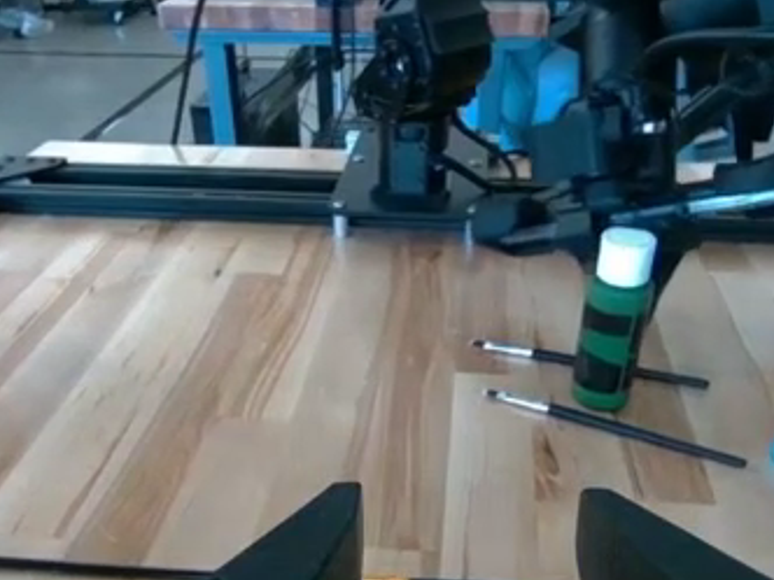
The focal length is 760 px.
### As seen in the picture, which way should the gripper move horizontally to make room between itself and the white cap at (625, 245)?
left

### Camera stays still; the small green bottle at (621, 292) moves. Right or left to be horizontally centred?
left

